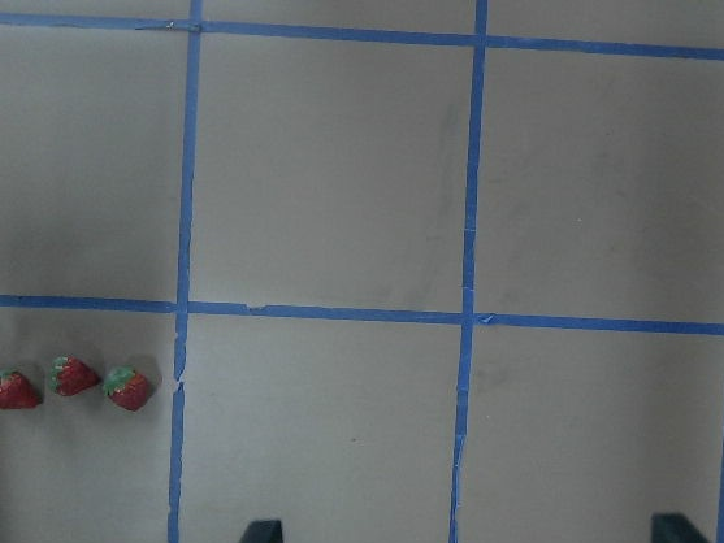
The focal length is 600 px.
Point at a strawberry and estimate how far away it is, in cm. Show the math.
Location: (70, 376)
Endpoints: (53, 360), (83, 390)
Apparent size = sqrt((83 - 53)^2 + (390 - 360)^2) = 42 px
Real size ≈ 3.3 cm
Depth = focal length * real size / apparent size = 600 * 3.3 / 42 = 47.1 cm
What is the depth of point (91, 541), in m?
0.513
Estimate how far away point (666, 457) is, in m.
0.527
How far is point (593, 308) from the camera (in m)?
0.523
